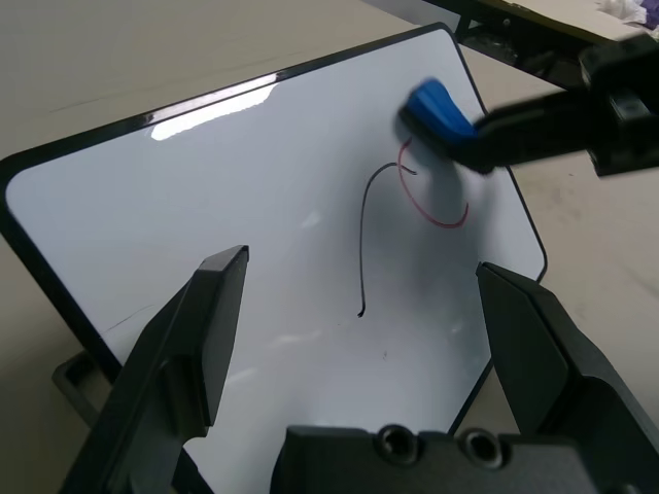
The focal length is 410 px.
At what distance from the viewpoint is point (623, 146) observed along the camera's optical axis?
0.187 m

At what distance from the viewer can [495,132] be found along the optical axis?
0.709 feet

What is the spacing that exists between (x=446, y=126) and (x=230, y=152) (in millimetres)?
131

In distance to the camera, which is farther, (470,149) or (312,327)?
(470,149)

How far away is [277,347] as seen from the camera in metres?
0.157

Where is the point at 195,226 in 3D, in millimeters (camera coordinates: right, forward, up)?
(-47, 143, 8)

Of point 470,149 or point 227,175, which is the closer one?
point 227,175

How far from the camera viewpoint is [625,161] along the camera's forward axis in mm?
195

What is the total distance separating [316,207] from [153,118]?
0.072m

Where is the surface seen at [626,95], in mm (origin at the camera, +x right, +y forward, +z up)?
(132, 180, 69)

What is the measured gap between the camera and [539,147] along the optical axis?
0.685 ft

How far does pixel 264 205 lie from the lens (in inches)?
6.34

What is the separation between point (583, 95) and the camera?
195 mm

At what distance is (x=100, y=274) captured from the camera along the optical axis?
0.122 metres

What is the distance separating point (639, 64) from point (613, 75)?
1.1 cm

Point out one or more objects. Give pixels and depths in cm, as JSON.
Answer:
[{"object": "dark stroke", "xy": [361, 247], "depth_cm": 19.3}]

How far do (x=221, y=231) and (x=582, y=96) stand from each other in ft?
0.592

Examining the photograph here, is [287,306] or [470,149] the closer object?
[287,306]
